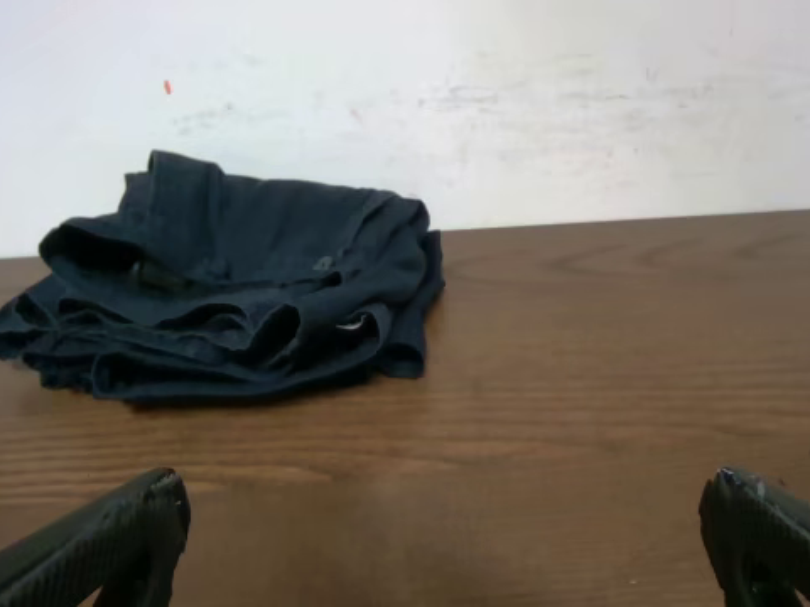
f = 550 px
- what sideways move puts the gripper in line with the cloth at [134, 321]? Answer in centimetres.
= left 20.3
- Is the gripper going to be short of the cloth at [134, 321] even after moving 50 cm in the direction it points?
= No.
